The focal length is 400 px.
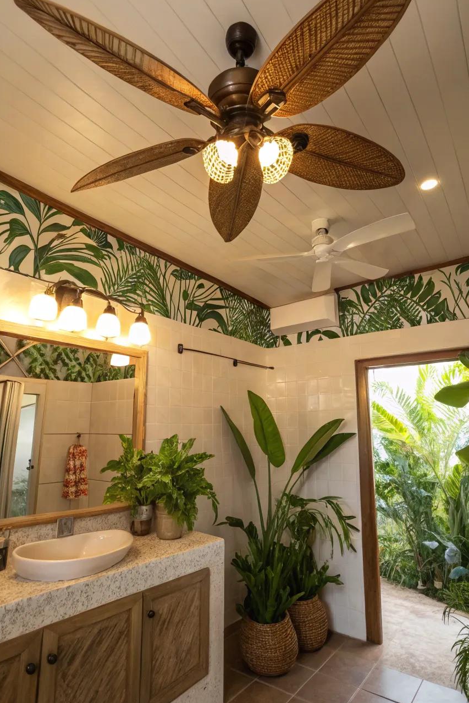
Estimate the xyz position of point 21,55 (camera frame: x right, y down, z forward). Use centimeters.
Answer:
(-73, -101, 140)

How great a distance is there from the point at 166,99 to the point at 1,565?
183 cm

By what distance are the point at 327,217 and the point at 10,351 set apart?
6.00 ft

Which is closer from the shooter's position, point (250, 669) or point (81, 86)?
point (81, 86)

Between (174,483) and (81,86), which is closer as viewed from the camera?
(81,86)

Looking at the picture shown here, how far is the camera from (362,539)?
2873 millimetres

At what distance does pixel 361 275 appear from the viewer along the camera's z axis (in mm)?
2248

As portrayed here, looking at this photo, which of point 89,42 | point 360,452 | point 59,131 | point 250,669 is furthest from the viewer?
point 360,452

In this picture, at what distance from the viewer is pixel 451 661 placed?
100.0 inches

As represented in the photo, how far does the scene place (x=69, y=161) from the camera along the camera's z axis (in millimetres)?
1918

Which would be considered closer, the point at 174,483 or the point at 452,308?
the point at 174,483

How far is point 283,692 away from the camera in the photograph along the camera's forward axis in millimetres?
2233

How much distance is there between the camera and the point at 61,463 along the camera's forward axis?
2.10m

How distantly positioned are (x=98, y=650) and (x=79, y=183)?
1820mm

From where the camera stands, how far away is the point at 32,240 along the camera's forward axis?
212cm

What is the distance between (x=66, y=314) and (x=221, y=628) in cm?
187

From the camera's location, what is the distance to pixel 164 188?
6.74 ft

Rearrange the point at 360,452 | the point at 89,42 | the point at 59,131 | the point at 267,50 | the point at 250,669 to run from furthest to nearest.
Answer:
the point at 360,452 > the point at 250,669 > the point at 59,131 > the point at 267,50 > the point at 89,42

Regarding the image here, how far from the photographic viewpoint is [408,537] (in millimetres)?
3783

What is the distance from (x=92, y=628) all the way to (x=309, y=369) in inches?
94.9

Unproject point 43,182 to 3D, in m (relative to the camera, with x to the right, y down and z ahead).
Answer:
(-0.97, -0.86, 2.07)

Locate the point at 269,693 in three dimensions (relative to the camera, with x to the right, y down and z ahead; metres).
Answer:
(0.20, 1.95, 2.22)

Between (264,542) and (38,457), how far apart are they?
1575 millimetres
